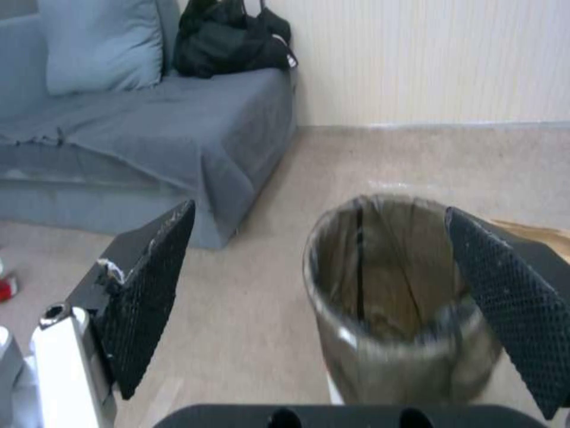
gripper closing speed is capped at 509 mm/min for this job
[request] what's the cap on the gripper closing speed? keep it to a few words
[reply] 509 mm/min
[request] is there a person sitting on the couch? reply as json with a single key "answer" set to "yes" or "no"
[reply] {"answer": "no"}
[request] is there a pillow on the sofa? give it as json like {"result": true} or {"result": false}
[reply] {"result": true}
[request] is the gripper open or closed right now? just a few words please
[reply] it's open
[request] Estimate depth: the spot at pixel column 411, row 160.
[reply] Its depth is about 109.2 centimeters.
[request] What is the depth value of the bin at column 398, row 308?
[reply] Roughly 56.5 centimeters from the viewpoint.
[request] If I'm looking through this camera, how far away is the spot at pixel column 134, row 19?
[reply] The camera is 121.2 centimeters from the spot at pixel column 134, row 19.
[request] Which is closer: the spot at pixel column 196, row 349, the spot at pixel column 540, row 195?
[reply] The spot at pixel column 196, row 349 sits closer.
